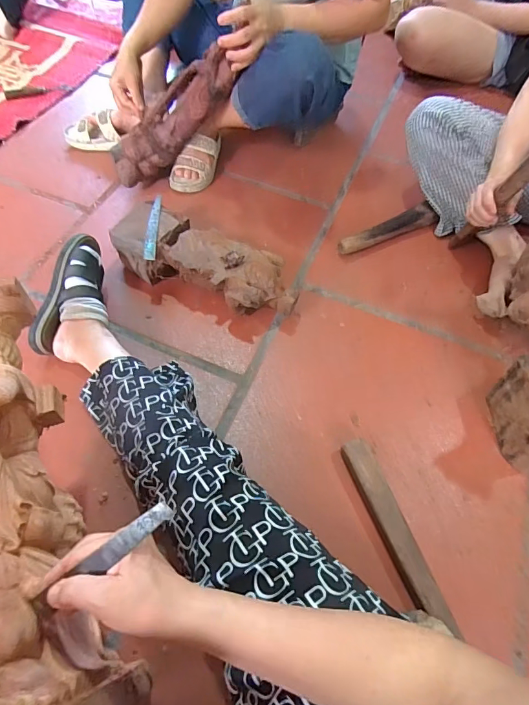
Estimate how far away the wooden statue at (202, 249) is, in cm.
83.4
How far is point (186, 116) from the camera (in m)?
0.859
